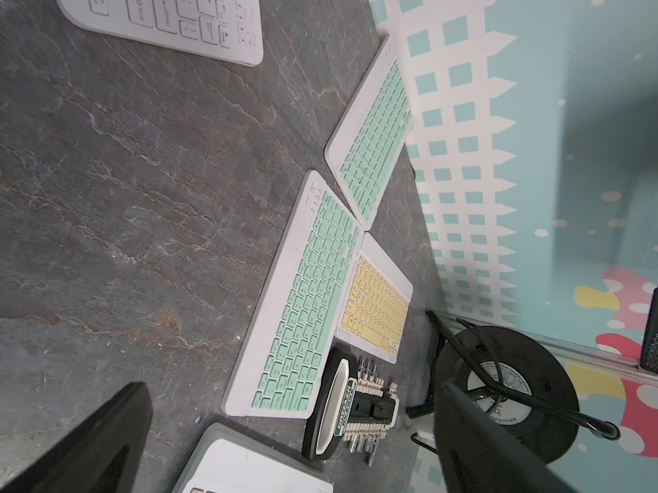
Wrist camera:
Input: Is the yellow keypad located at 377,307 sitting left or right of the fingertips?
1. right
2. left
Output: 1
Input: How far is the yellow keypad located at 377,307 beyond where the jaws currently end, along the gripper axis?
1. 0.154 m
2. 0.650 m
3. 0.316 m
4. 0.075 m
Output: 3
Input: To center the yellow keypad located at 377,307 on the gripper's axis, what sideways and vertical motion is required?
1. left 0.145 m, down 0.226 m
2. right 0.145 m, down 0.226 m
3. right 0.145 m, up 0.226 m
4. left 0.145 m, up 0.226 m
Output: 2
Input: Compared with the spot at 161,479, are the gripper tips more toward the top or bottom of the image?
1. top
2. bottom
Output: 1
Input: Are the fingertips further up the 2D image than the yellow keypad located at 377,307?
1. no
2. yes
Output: 1
